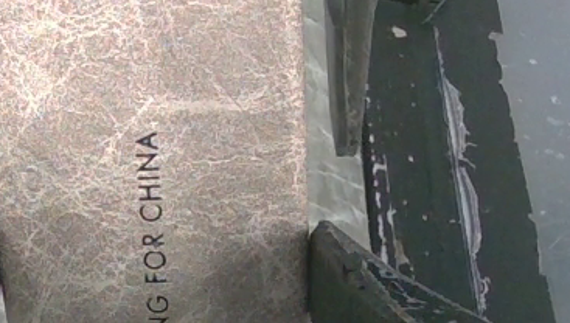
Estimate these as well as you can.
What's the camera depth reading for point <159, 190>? 0.131m or so.
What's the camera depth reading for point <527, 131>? 0.516m or so.
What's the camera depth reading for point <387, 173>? 0.463m or so.
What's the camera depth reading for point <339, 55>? 0.152m or so.
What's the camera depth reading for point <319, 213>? 0.433m or so.
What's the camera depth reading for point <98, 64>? 0.124m or so.
